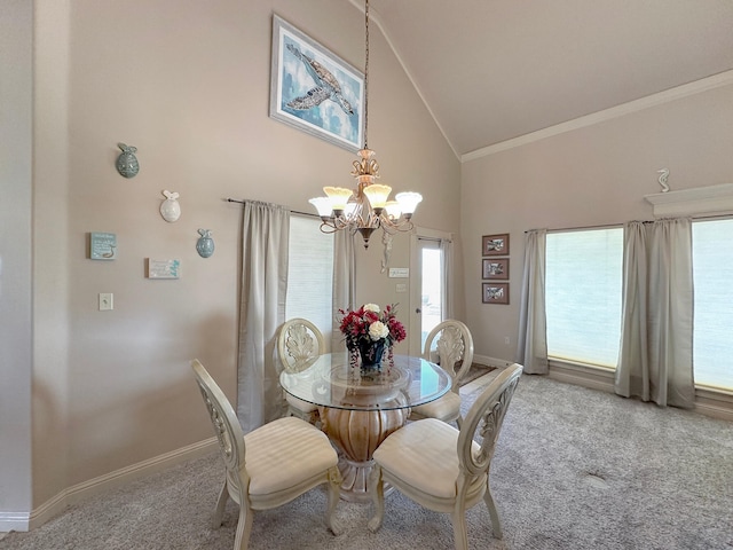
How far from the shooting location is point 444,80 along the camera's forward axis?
13.6ft

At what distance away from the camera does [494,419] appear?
4.71 feet

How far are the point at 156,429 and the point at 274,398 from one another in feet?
2.94

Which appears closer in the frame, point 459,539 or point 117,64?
point 459,539

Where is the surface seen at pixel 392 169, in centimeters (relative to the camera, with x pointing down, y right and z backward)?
(-143, 35, -402)

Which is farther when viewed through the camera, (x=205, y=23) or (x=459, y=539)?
(x=205, y=23)

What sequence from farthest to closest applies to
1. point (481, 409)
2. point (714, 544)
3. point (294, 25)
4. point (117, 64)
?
point (294, 25) → point (117, 64) → point (714, 544) → point (481, 409)

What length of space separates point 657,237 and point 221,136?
4.65 meters

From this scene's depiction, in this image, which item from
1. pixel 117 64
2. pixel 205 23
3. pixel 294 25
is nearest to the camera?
pixel 117 64

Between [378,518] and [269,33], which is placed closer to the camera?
[378,518]

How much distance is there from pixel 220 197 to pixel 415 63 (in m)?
3.38

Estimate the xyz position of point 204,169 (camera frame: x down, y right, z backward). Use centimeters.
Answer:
(-85, -130, -239)

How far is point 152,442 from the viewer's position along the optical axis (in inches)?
85.6

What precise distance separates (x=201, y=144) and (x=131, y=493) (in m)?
2.50

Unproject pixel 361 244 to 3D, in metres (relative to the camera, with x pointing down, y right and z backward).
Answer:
(-0.37, -0.06, -3.61)

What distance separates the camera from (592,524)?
1729mm

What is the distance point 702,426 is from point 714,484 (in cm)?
114

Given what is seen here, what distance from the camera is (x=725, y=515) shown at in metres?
1.81

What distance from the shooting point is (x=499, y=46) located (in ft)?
11.6

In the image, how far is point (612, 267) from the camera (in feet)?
12.4

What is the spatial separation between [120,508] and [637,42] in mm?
5908

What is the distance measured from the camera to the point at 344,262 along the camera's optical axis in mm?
3312

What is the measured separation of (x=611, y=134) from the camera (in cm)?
378
